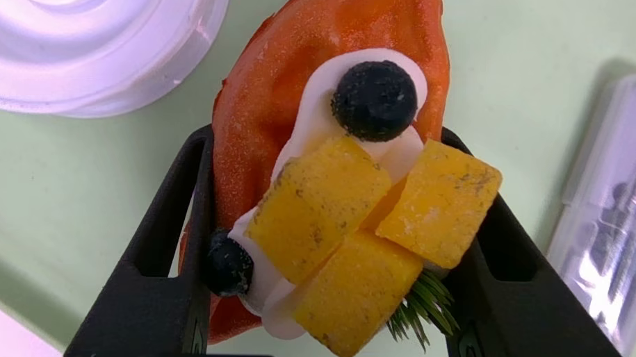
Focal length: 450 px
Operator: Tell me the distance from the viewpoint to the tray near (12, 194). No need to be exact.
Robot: 17 cm
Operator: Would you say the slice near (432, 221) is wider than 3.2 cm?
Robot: no
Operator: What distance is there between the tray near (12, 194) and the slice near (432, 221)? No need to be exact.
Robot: 15 cm
